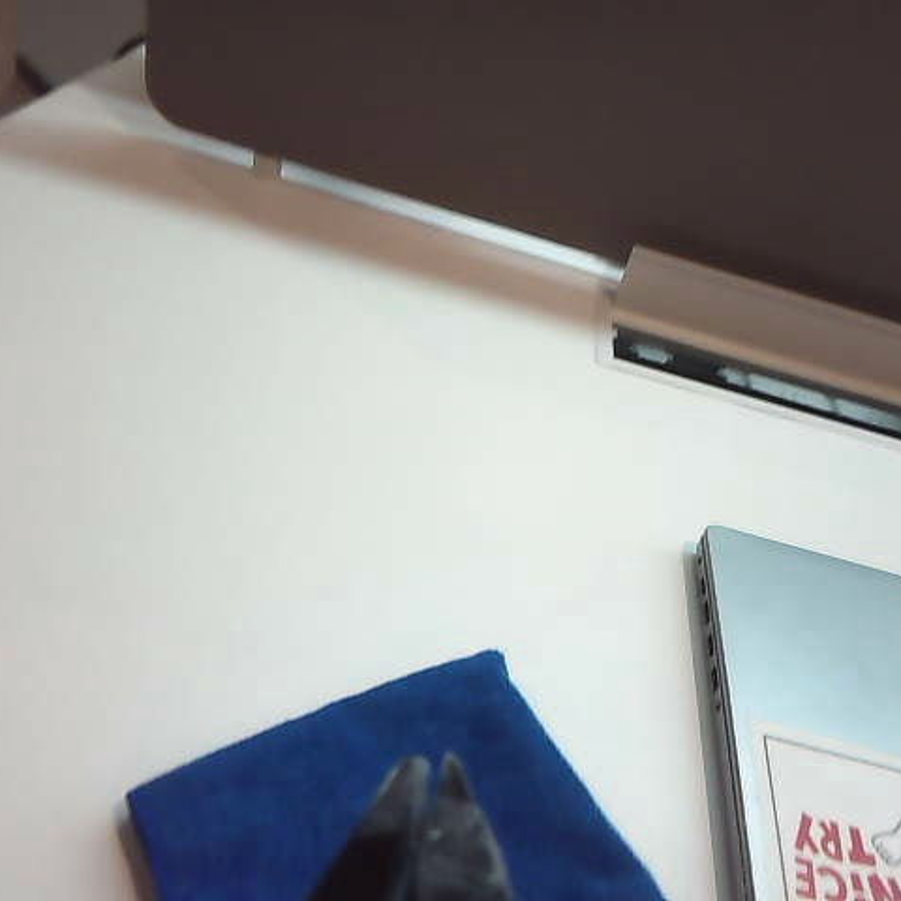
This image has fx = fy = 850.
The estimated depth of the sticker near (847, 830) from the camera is 35.8 cm.
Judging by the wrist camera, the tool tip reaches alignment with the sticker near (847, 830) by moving down.
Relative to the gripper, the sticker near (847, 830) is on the right.
